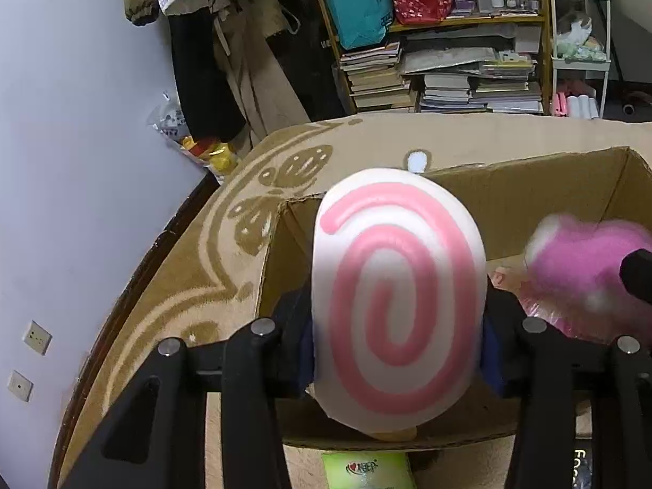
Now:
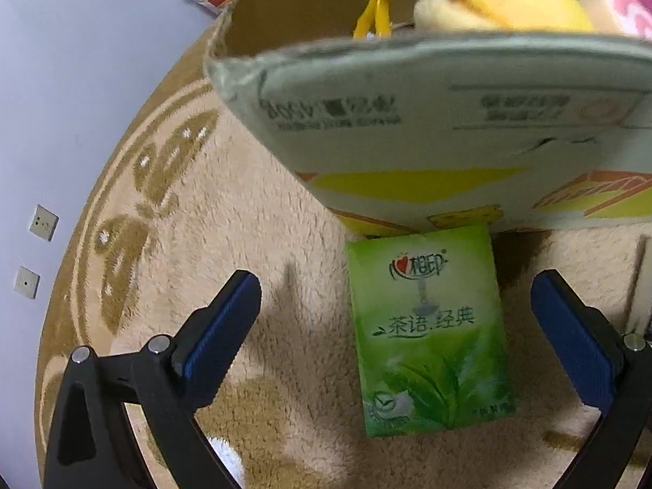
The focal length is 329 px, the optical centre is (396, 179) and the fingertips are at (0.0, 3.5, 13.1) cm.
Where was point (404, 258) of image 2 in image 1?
[354, 464]
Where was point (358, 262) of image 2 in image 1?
[329, 464]
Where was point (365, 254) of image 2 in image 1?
[333, 460]
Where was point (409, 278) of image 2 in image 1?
[357, 473]
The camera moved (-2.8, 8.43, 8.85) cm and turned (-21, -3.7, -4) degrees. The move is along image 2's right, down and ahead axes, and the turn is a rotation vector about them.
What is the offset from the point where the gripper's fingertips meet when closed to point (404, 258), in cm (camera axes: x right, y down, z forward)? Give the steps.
In image 1: (354, 464)
Lens distortion: too large to triangulate
Depth by eye ~ 11.2 cm
Right of the camera = (x - centre x) * depth / focal length = (404 - 396) * 11.2 / 329 = 0.3 cm
Down from the camera = (y - centre y) * depth / focal length = (258 - 179) * 11.2 / 329 = 2.7 cm
Offset = (right, down, depth) - fingertips = (0.3, 2.7, 11.2) - (0.0, 3.5, 13.1) = (0.3, -0.8, -1.9) cm
If I closed now, would that point be between the fingertips? maybe
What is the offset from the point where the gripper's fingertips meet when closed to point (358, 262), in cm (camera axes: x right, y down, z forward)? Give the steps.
In image 1: (329, 464)
Lens distortion: too large to triangulate
Depth by eye ~ 11.5 cm
Right of the camera = (x - centre x) * depth / focal length = (358 - 396) * 11.5 / 329 = -1.3 cm
Down from the camera = (y - centre y) * depth / focal length = (262 - 179) * 11.5 / 329 = 2.9 cm
Offset = (right, down, depth) - fingertips = (-1.3, 2.9, 11.5) - (0.0, 3.5, 13.1) = (-1.3, -0.6, -1.6) cm
If I closed now, would that point be between the fingertips? yes
